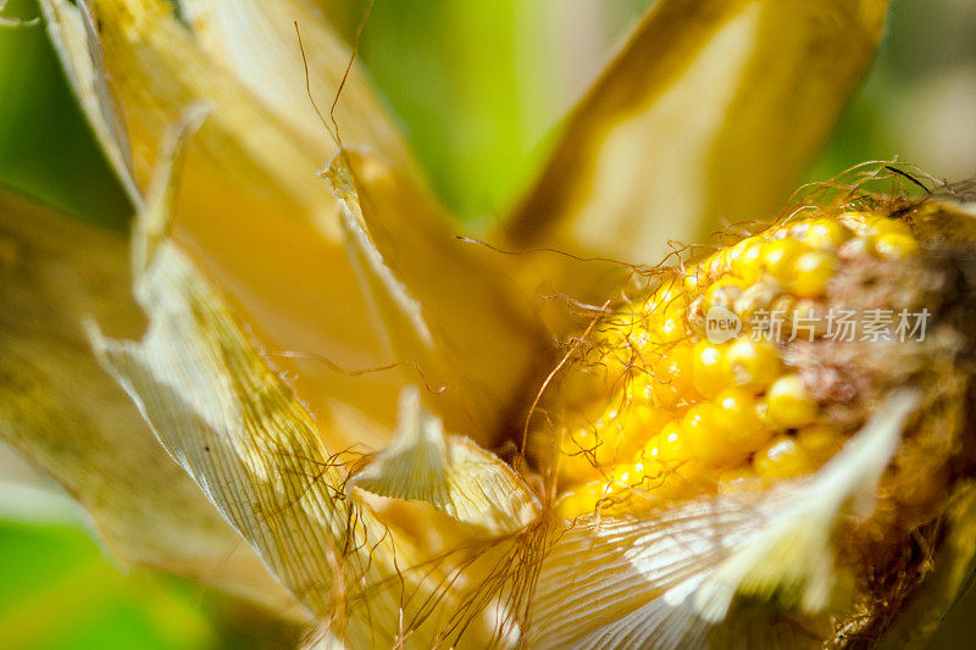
(1) Which is more close to camera, the surface at (564, 499) or the surface at (764, 529)?
Solution: The surface at (764, 529)
(2) please estimate depth for the surface at (750, 411)
Give it in cm. A rough figure will do.
Solution: 13 centimeters
(3) what is distance between the papery husk leaf @ (272, 456) and the surface at (315, 305)
Give it in cm. A rough figure will do.
Solution: 4 centimeters
(4) Can you measure the surface at (564, 499) to the surface at (750, 411)? Give it in cm. A rough figure will do.
Solution: 3 centimeters
